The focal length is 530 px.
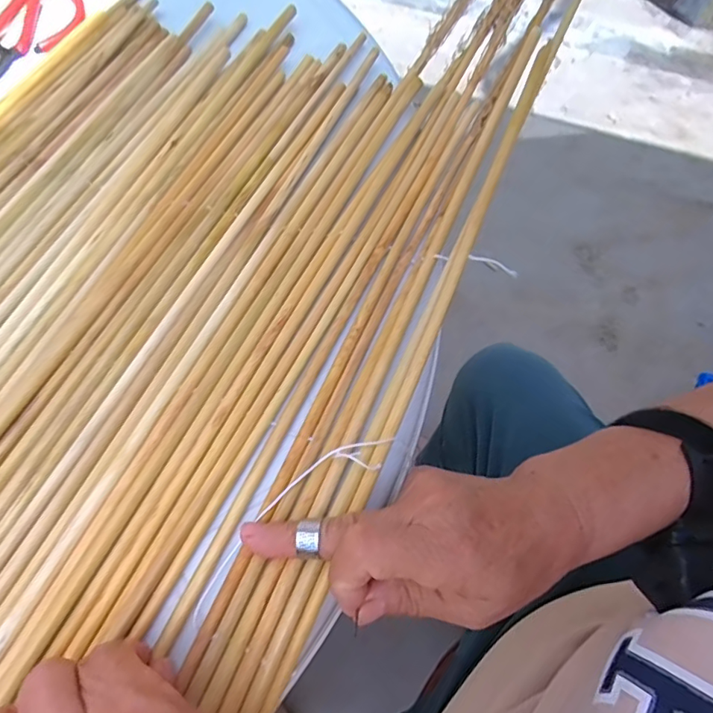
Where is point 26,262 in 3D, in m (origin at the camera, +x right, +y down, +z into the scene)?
(-0.200, -0.057, 0.319)

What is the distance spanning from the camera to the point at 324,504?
0.261 m

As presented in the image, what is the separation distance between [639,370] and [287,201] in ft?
3.072

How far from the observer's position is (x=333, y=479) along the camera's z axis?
0.267 meters

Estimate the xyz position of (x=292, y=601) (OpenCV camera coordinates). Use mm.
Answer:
(-30, 115, 247)

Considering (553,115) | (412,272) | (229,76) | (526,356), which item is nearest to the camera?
(412,272)

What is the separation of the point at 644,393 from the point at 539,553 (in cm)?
92.6

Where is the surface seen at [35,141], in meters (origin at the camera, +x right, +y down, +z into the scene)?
(-0.219, -0.147, 0.360)

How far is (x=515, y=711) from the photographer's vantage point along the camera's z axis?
313 millimetres

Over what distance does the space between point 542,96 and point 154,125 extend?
48.65 inches

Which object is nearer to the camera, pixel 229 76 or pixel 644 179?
pixel 229 76

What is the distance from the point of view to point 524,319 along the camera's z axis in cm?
107.3

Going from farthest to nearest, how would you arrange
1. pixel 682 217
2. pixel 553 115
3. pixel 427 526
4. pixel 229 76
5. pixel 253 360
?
pixel 553 115 > pixel 682 217 > pixel 229 76 > pixel 253 360 > pixel 427 526

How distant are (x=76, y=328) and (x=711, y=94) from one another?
5.020 ft

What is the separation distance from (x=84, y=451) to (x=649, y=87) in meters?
1.557

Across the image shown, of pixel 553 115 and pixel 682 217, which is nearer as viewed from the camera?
pixel 682 217

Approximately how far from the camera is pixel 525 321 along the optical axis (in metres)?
1.073

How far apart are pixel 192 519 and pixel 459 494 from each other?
0.131m

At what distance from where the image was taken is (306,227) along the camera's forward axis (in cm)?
34.2

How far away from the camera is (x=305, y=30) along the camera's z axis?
17.04 inches

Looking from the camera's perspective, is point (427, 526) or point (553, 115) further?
point (553, 115)

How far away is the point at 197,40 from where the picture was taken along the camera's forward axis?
0.418m

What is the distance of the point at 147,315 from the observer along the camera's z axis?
1.008ft
